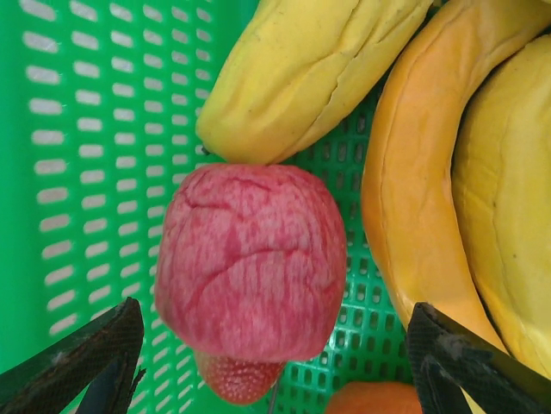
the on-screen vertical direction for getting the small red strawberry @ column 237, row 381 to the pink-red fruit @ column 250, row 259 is up
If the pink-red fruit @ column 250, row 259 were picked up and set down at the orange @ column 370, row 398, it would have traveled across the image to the right.
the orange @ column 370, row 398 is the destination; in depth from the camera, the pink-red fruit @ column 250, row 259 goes farther
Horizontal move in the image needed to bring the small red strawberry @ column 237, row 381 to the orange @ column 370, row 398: right.
